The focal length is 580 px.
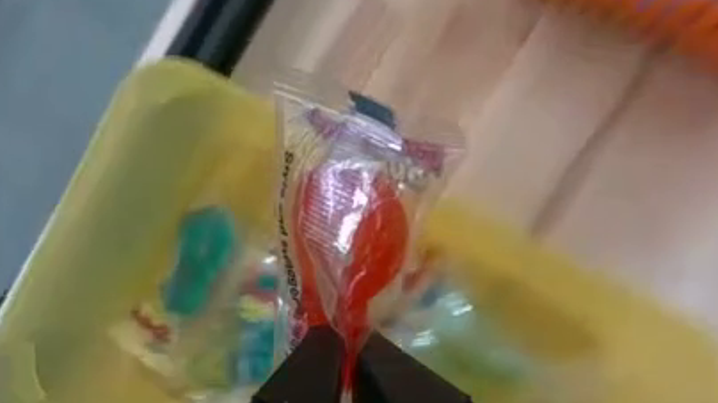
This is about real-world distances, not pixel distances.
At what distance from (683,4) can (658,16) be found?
0.45 inches

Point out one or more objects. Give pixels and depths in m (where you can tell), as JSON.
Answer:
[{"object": "red sweet", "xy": [345, 229]}, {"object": "yellow basket", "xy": [102, 229], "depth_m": 0.192}]

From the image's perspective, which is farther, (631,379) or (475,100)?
(475,100)

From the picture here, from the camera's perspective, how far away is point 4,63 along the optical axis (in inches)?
48.24

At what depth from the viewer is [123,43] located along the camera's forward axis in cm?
118.2

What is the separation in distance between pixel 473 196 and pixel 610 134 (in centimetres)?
5.1

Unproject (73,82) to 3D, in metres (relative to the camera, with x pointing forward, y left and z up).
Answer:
(1.188, 0.609, 0.255)

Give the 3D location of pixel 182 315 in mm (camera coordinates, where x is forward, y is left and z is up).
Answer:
(217, 70, -45)

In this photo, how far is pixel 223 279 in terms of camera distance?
220mm

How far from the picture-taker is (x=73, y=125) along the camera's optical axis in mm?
1174

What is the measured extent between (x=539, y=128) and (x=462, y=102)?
0.096 feet

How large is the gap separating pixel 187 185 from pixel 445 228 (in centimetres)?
10.2

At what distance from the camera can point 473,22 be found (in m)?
0.230

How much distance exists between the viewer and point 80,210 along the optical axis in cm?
17.9

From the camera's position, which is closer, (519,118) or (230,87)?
(230,87)

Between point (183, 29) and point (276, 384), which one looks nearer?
point (276, 384)

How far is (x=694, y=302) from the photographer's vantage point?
0.204m

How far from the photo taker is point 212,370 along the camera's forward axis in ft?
0.674
